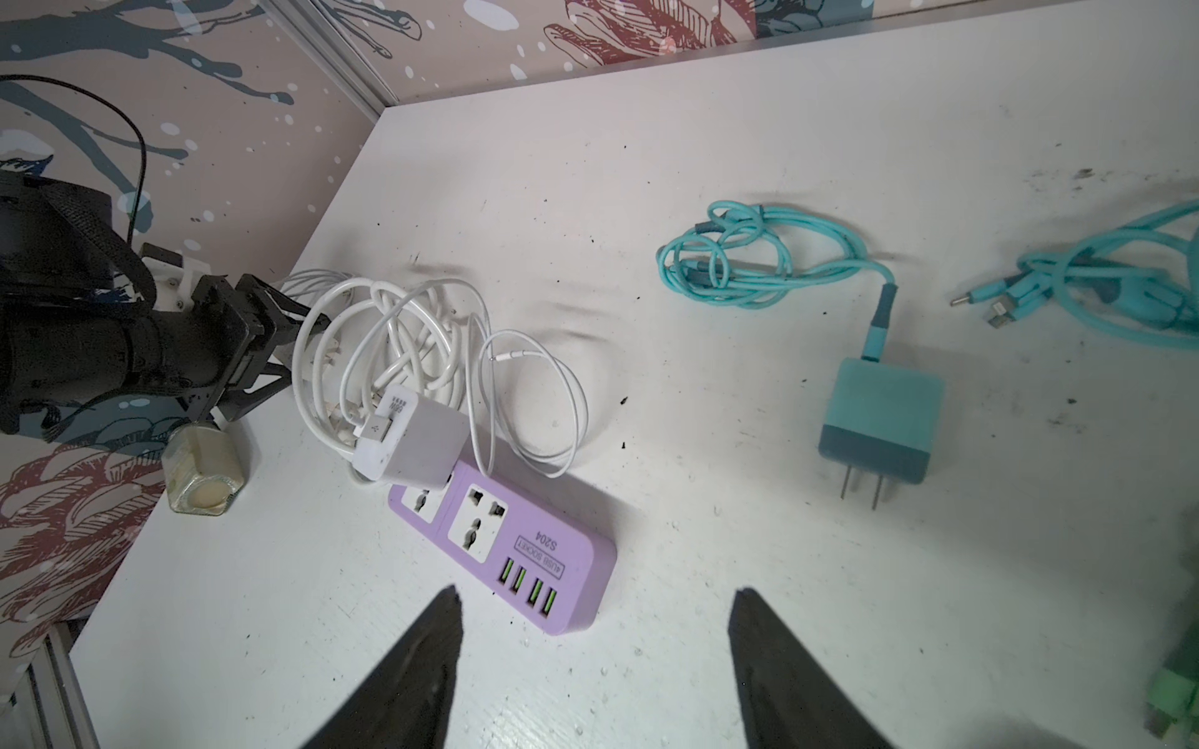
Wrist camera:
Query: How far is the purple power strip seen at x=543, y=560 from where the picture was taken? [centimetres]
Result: 22.8 cm
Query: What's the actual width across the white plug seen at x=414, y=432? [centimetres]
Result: 5.9 cm
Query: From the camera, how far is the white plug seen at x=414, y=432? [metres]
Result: 0.240 m
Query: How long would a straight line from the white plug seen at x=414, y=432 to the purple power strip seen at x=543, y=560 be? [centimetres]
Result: 9.9 cm
